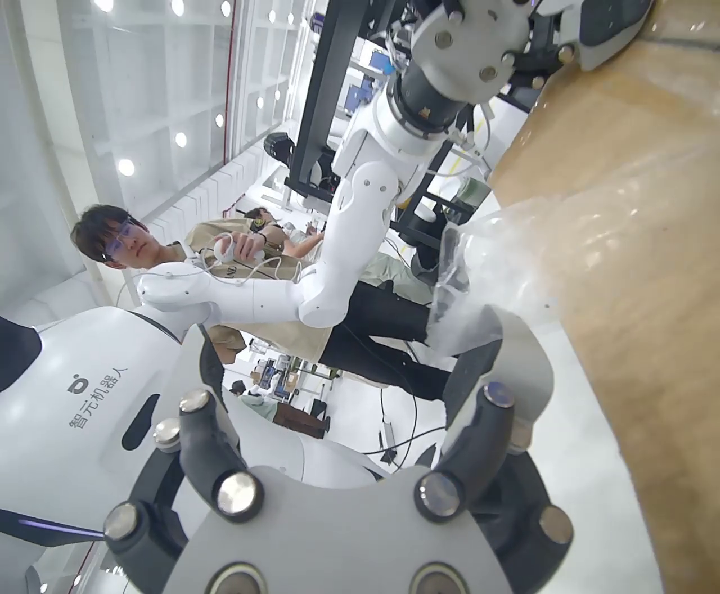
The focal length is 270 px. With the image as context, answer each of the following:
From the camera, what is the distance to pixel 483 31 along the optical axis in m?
0.14

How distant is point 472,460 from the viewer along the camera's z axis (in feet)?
0.20

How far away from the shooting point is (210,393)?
0.08 meters

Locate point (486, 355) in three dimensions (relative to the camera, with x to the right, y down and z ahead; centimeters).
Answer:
(4.0, 1.8, 8.4)

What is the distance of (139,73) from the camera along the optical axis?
3054mm

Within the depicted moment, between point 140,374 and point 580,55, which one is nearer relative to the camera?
point 580,55

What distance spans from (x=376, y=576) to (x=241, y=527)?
29mm

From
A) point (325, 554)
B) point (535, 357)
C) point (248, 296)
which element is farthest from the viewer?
point (248, 296)

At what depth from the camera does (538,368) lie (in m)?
0.07

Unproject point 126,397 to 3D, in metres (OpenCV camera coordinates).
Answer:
(-0.281, 0.121, 0.318)

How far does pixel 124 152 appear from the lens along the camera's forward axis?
3.35 meters

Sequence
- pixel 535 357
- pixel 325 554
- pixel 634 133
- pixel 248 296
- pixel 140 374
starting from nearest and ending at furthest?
1. pixel 325 554
2. pixel 535 357
3. pixel 634 133
4. pixel 140 374
5. pixel 248 296

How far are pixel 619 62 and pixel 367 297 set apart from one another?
2.834ft

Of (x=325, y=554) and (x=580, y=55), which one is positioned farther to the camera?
(x=580, y=55)

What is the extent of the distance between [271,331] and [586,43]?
83.9cm

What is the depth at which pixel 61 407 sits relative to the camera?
28.1 cm

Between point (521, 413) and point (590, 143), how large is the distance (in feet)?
0.53

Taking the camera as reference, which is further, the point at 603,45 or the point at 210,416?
the point at 603,45

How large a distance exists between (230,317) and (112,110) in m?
4.29

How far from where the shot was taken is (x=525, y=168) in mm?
193

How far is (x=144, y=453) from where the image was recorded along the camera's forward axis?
1.015 feet

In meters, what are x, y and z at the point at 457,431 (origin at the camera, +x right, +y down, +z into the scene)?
(0.026, 0.035, 0.071)

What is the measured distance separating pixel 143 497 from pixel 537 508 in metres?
0.10
